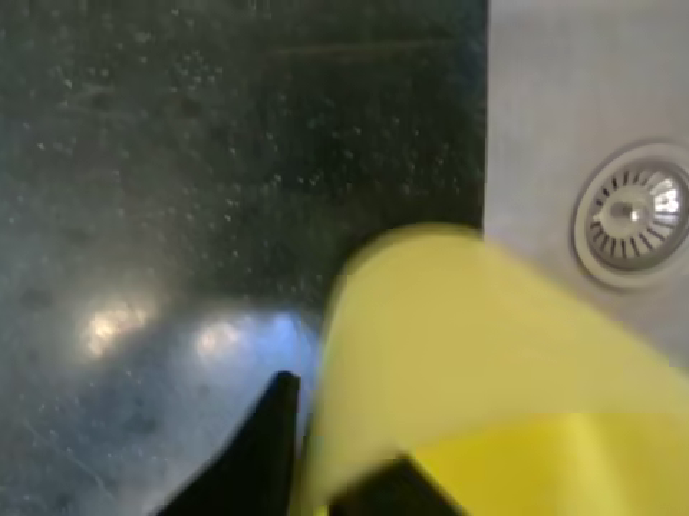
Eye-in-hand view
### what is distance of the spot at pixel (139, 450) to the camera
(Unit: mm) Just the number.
144

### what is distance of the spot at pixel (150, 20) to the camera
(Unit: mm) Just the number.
118

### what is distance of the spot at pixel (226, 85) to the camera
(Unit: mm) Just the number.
126

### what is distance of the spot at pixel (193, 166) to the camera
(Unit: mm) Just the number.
129

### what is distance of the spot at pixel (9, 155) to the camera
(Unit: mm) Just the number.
117

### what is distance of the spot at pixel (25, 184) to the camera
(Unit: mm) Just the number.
120

